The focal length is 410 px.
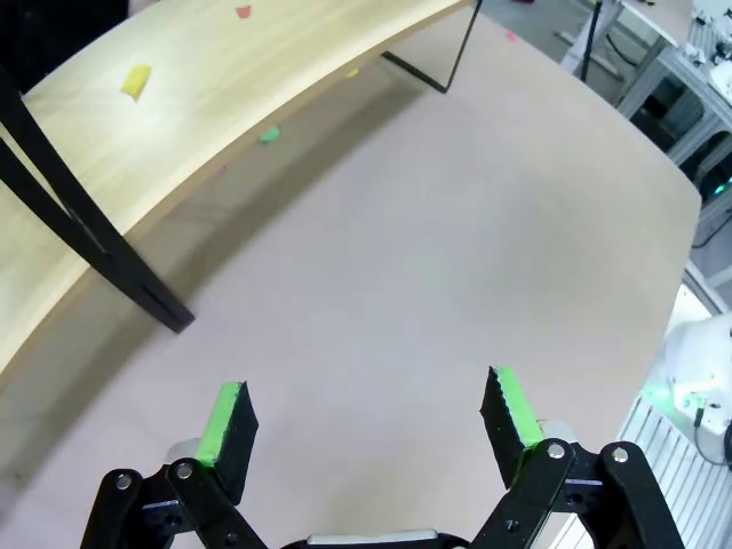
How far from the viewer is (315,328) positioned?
1.195 ft

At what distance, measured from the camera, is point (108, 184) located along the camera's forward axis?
0.701ft

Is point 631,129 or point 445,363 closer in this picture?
point 445,363

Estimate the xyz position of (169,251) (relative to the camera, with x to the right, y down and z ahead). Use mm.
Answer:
(-191, -29, 371)

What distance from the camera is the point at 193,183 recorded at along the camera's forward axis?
0.229 meters

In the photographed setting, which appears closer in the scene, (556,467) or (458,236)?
(556,467)

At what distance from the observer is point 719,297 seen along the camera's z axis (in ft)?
4.772

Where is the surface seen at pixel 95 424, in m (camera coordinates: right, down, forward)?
(-0.247, 0.131, 0.305)

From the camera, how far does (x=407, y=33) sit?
0.990 ft

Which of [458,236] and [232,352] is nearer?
[232,352]

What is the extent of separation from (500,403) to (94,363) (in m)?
0.361

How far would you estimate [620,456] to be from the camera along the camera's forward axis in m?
0.086

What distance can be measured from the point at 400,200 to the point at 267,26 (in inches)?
8.53

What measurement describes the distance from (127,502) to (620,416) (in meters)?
0.446

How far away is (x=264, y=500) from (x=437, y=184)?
0.352 metres

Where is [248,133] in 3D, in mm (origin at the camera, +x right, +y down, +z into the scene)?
(-73, -92, 240)

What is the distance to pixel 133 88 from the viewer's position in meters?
0.241

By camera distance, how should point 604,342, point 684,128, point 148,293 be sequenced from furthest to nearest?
1. point 684,128
2. point 604,342
3. point 148,293

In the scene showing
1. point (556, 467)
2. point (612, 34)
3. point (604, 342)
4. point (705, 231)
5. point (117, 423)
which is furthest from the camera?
point (612, 34)

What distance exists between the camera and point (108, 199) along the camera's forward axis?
0.210m

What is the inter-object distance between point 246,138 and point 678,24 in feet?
5.075

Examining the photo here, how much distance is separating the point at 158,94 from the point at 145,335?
21.3 centimetres

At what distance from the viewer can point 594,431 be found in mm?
359
